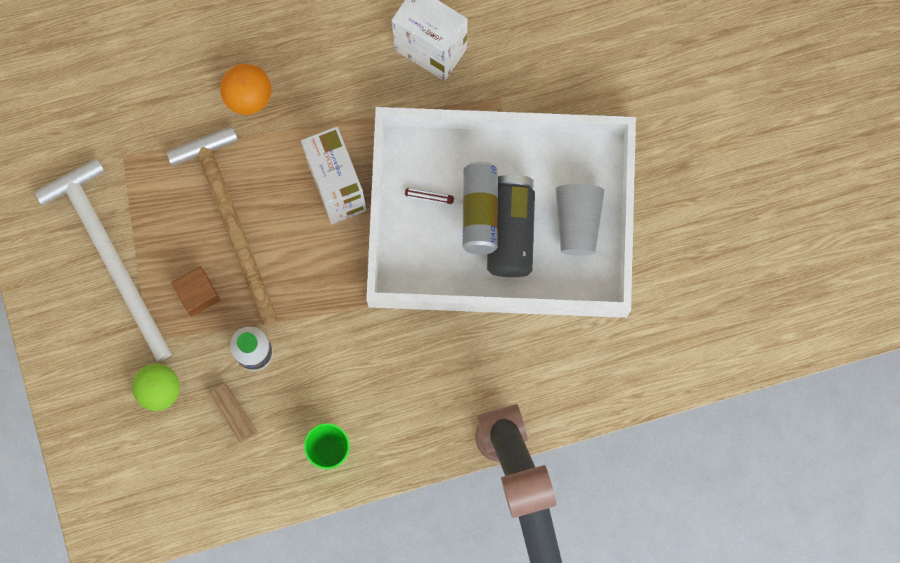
the can located at (480, 208) camera range: 3.04 m
spatial distance the surface at (42, 144) to the cup located at (579, 217): 0.85 m
depth reading for the cup located at (579, 217): 3.08 m
distance from the jar located at (514, 227) to the block located at (195, 291): 0.50 m
viewer distance to the jar located at (514, 227): 3.07 m
the surface at (44, 255) camera range: 3.14 m
measured depth of the block located at (195, 291): 3.08 m
est. distance the can located at (480, 208) to the surface at (576, 226): 0.15 m
